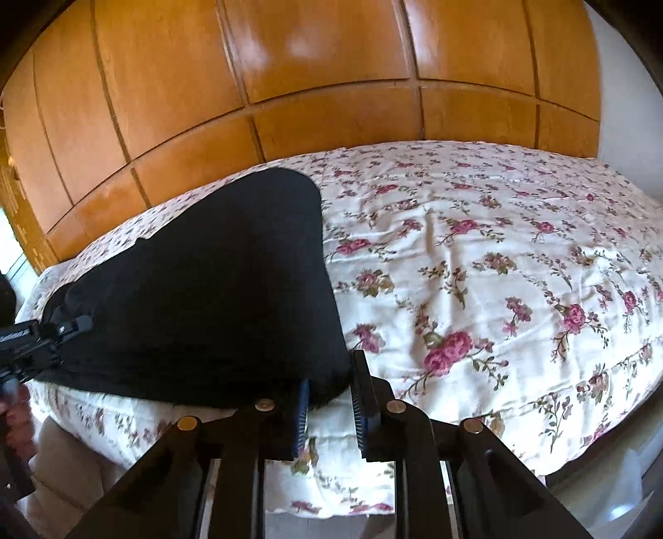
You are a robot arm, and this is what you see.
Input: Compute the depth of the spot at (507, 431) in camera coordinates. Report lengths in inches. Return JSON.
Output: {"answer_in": 3.3}
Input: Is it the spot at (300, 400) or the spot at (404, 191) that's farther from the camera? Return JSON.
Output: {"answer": "spot at (404, 191)"}
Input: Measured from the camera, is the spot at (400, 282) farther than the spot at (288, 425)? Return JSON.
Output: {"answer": true}
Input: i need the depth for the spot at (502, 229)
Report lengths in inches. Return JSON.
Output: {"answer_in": 7.2}
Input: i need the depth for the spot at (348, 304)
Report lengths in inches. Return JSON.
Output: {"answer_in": 6.3}
